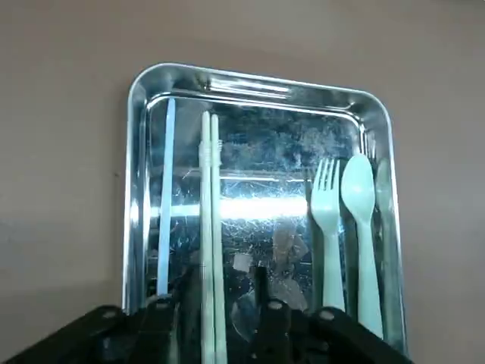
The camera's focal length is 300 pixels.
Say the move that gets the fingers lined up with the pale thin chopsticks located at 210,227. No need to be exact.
16 mm to the left and 16 mm up in the gripper's frame.

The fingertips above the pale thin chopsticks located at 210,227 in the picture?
No.

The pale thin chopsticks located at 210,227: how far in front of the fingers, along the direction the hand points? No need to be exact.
Estimated 49 mm.

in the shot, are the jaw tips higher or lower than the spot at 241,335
In the shot, the jaw tips appear higher than the spot at 241,335.

